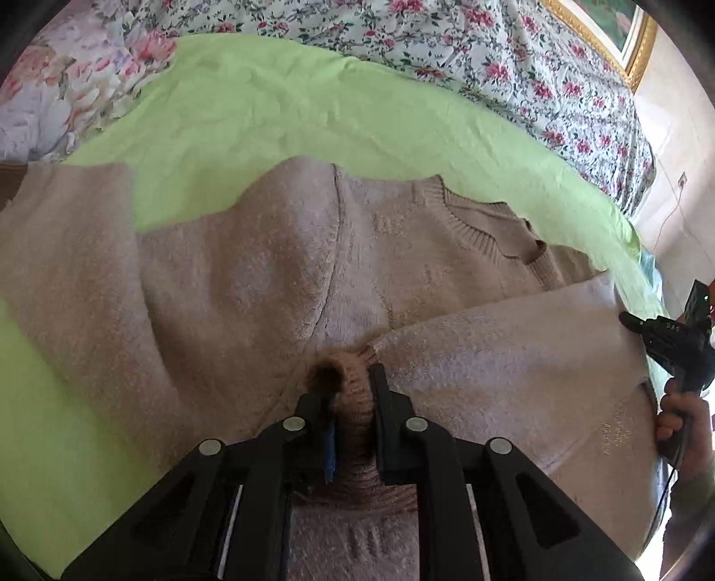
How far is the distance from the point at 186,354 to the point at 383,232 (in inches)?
5.48

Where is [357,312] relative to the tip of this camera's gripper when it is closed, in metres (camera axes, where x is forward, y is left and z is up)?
(0.012, -0.003, 0.028)

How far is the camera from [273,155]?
0.678 ft

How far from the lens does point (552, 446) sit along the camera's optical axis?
114mm

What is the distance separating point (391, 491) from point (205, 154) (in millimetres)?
259

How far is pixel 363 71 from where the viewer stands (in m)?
0.290

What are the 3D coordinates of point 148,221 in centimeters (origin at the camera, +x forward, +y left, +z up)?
(13.4, 12.8, 4.9)

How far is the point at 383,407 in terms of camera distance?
0.088 meters

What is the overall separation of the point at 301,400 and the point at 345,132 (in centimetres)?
27.8

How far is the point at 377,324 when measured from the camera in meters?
0.145

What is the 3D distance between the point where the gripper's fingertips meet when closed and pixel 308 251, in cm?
6.5

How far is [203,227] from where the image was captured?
0.466ft

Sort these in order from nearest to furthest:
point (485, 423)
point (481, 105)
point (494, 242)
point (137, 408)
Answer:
point (137, 408)
point (485, 423)
point (494, 242)
point (481, 105)

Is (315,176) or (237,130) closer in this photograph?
(315,176)

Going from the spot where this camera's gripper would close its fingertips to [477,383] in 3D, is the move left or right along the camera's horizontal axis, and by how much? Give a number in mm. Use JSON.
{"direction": "right", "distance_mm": 64}

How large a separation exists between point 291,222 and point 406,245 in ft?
0.257

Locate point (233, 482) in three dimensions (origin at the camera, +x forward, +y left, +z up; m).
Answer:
(0.062, 0.035, -0.053)

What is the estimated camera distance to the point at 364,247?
6.56 inches

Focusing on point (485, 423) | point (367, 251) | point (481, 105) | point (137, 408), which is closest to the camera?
point (137, 408)

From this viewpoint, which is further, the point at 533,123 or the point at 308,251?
the point at 533,123

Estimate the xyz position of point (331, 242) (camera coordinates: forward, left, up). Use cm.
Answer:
(15.2, 1.1, 3.2)

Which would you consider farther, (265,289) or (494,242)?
(494,242)

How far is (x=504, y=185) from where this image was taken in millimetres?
326

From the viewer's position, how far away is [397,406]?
9.0 cm

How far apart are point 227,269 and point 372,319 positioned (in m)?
0.080

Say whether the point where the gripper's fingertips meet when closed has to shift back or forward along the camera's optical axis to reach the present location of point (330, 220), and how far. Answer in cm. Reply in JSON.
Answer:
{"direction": "forward", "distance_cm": 2.8}

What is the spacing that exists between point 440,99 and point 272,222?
36.3cm
